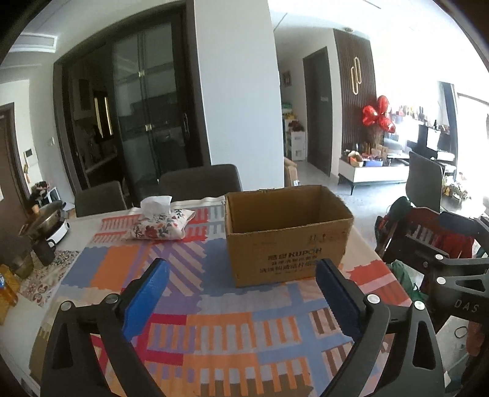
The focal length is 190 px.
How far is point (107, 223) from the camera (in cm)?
64.3
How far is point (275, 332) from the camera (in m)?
0.27
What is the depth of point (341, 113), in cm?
203.3
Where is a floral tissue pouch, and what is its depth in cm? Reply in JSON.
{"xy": [160, 224], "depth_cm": 51.6}
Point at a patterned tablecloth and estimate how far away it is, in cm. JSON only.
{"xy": [189, 275], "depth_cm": 41.1}
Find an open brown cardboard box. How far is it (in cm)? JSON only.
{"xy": [284, 241], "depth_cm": 30.5}
